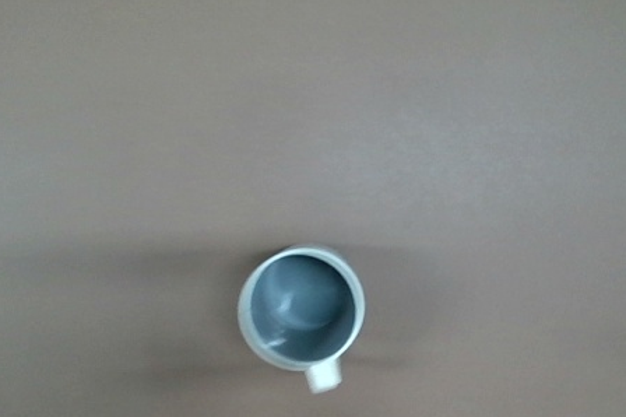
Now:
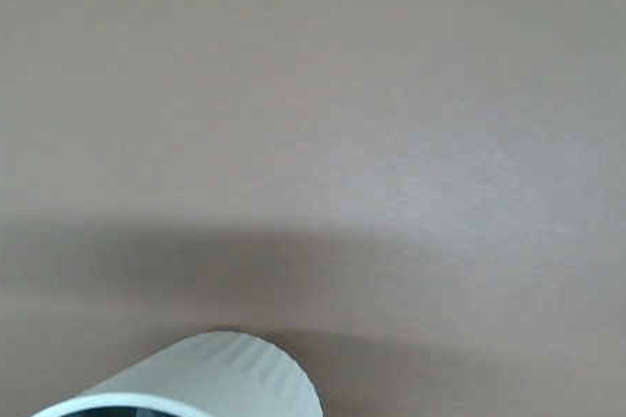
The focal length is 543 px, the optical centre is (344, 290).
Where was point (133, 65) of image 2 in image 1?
[209, 104]
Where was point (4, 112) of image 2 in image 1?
[146, 135]
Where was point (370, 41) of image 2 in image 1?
[327, 80]
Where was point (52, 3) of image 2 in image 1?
[165, 78]
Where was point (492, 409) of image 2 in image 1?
[410, 263]
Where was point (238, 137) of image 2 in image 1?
[265, 136]
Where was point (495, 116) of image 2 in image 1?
[393, 112]
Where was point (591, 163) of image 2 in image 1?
[445, 130]
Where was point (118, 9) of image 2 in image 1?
[198, 77]
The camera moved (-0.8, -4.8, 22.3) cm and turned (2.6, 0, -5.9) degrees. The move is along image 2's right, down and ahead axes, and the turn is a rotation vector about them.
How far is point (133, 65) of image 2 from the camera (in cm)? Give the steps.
In image 1: (209, 104)
Lens distortion: small
Without the rotation = (209, 104) rotated by (-2.6, 0, 5.9) degrees = (229, 118)
Shift in x = 229 - 133 = 96 px
Pixels from centre = 229 - 344 = -115 px
Depth = (focal length * move right - pixels from centre * move ahead) / shift = (543 * (-0.8) - (-115) * 22.3) / 96 = (-434.4 - (-2564.5)) / 96 = 2130.1 / 96 = 22.2 cm
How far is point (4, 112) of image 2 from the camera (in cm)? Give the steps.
In image 1: (146, 135)
Lens distortion: small
Without the rotation = (146, 135) rotated by (-2.6, 0, 5.9) degrees = (164, 142)
Shift in x = 164 - 4 = 160 px
Pixels from centre = 164 - 344 = -180 px
Depth = (focal length * move right - pixels from centre * move ahead) / shift = (543 * (-0.8) - (-180) * 22.3) / 160 = (-434.4 - (-4014)) / 160 = 3579.6 / 160 = 22.4 cm
